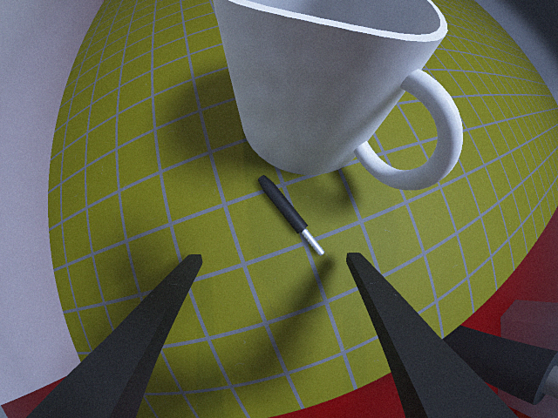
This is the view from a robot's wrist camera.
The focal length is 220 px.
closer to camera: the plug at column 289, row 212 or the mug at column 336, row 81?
The mug is nearer.

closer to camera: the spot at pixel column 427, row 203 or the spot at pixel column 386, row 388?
The spot at pixel column 427, row 203 is nearer.

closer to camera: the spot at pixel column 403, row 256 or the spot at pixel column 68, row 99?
The spot at pixel column 403, row 256 is nearer.

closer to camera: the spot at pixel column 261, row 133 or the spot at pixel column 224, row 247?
The spot at pixel column 261, row 133 is nearer.

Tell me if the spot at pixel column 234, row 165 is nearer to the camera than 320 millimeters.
Yes.

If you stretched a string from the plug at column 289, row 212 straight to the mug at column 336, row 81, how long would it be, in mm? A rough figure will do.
Somewhere around 79 millimeters.

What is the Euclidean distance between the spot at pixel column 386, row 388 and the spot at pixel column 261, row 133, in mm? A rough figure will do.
Estimated: 1085 millimeters.

